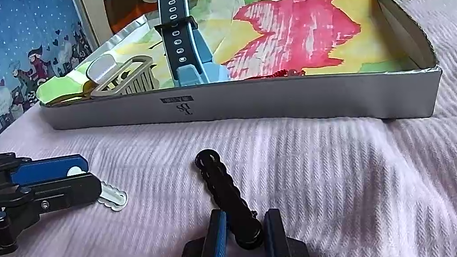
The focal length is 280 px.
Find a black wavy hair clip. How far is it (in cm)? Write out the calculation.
Position in the image: (228, 200)
Opposite edges: (217, 206), (240, 192)
Size in the image = sqrt((240 - 217)^2 + (206 - 192)^2) = 27 px
Physical size ≈ 1.2 cm
Distance = focal length * physical size / size in the image = 280 * 1.2 / 27 = 12.4 cm
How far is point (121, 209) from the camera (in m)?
0.144
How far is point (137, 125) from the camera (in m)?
0.199
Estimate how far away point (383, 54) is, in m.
0.194
